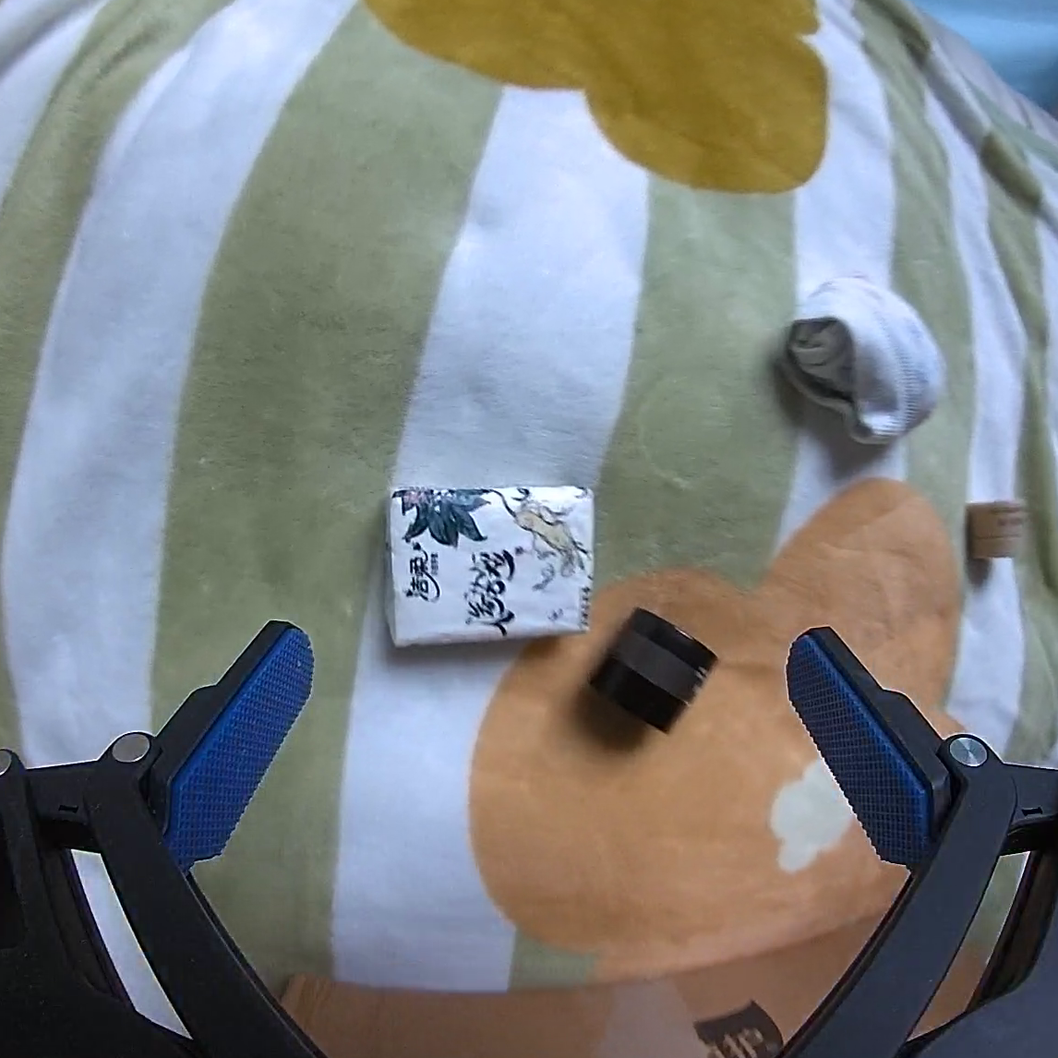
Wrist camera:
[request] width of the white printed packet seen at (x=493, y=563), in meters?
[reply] It's about 0.063 m across.
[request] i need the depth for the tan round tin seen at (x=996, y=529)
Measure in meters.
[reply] It's roughly 0.229 m from the lens.
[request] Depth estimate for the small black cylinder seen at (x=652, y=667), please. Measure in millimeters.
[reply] Approximately 175 mm.
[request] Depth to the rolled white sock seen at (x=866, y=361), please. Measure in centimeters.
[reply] Maybe 19.0 cm.
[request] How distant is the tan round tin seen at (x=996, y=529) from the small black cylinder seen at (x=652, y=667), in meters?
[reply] About 0.208 m, straight-line.
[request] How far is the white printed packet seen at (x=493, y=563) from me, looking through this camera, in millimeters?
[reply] 171 mm.
